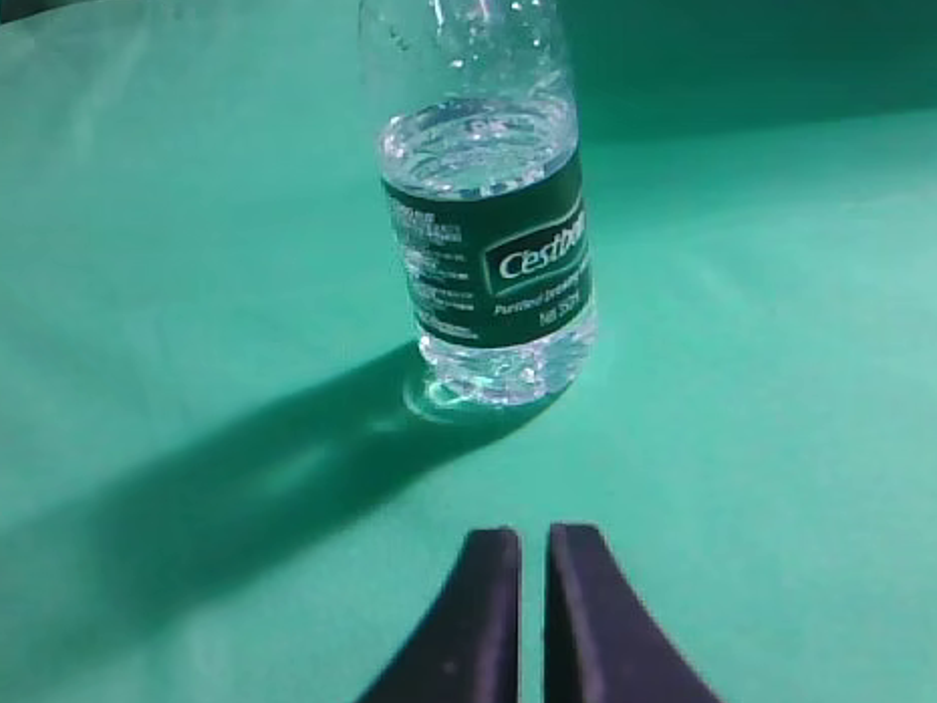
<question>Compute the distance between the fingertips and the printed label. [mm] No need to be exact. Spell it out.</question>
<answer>one hundred sixty-five millimetres</answer>
